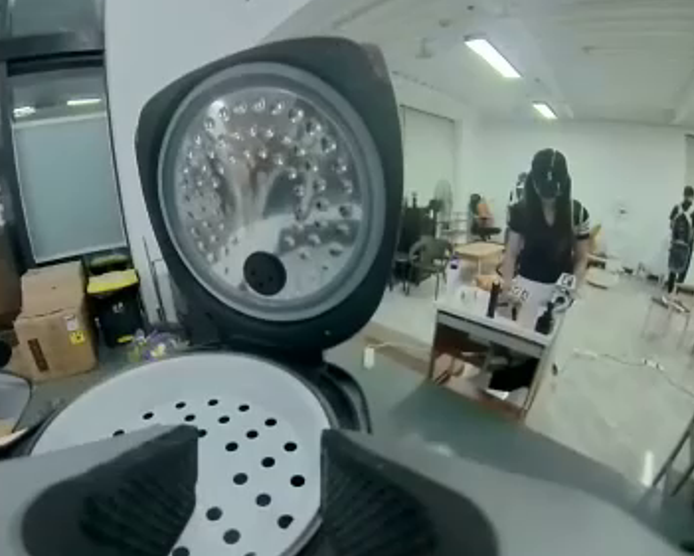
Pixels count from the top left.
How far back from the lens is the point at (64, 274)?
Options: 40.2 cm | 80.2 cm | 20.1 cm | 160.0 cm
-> 160.0 cm
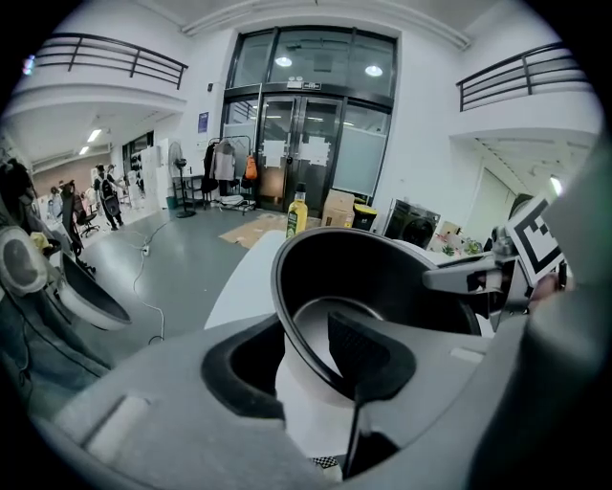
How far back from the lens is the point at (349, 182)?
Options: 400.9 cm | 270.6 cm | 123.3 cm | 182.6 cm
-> 270.6 cm
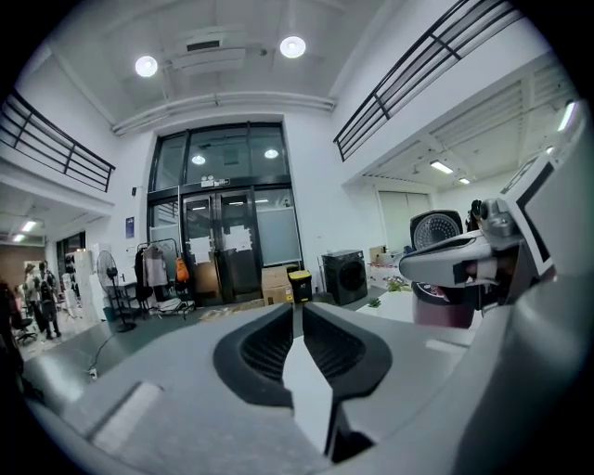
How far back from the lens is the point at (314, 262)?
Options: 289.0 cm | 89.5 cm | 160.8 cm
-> 289.0 cm
